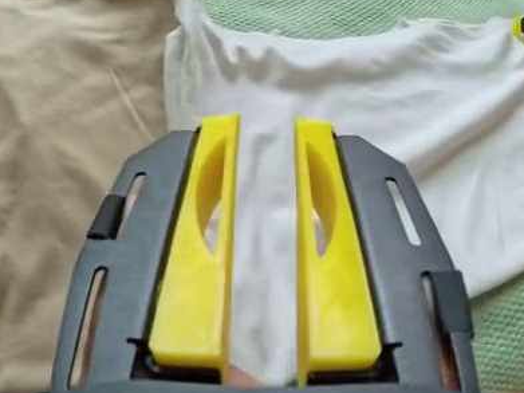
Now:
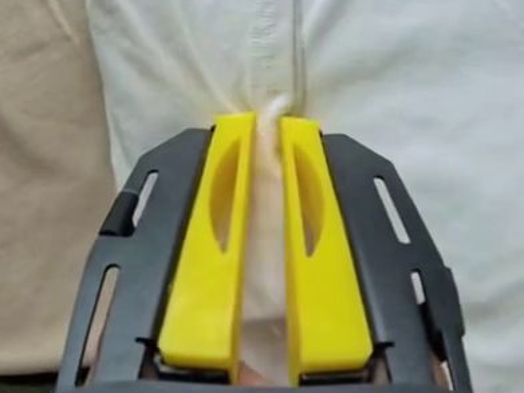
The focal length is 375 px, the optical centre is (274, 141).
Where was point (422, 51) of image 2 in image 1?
hidden
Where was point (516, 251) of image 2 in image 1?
hidden
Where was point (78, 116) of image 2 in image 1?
hidden
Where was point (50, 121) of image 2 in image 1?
hidden
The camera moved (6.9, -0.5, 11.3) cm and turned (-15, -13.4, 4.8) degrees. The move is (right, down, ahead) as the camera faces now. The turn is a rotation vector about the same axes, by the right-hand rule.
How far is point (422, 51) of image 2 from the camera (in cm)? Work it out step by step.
Match in image 1: hidden, so can't triangulate
Depth by eye ≈ 17.3 cm
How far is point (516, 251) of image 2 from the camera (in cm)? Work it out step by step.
Match in image 1: hidden, so can't triangulate
Depth by eye ≈ 14.0 cm
